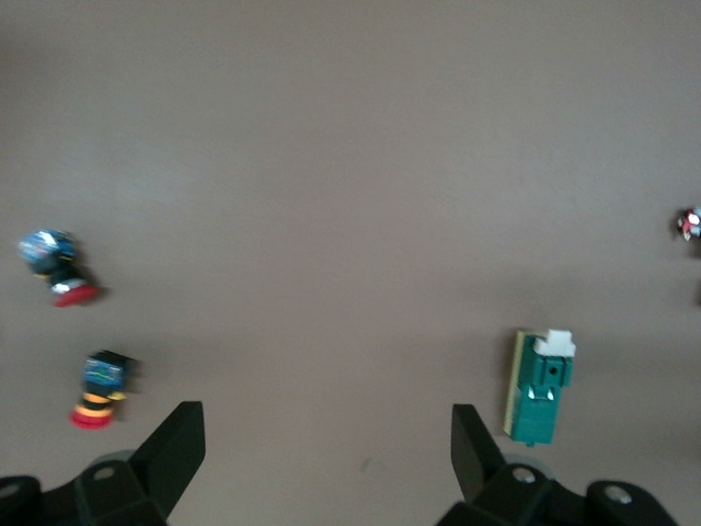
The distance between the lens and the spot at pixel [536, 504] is 9 centimeters.
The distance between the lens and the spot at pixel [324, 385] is 48 centimeters.
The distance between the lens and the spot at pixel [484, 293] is 48 centimeters.
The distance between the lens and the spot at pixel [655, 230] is 49 centimeters.
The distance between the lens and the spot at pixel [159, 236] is 45 centimeters.
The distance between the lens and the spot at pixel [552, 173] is 47 centimeters.
